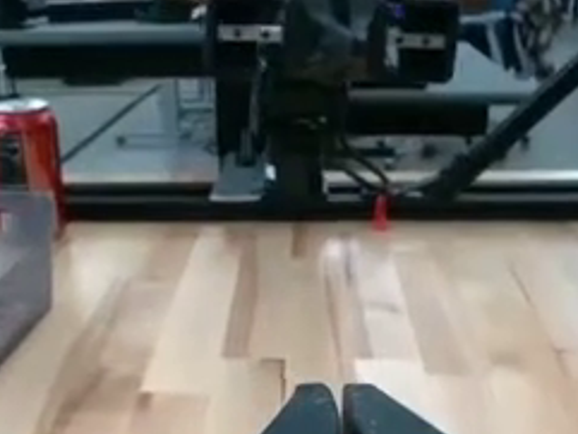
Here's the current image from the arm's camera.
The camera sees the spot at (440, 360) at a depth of 49.8 centimeters.
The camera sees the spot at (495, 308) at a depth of 57.4 centimeters.
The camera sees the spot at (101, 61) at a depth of 110.8 centimeters.
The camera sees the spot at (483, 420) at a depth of 43.0 centimeters.
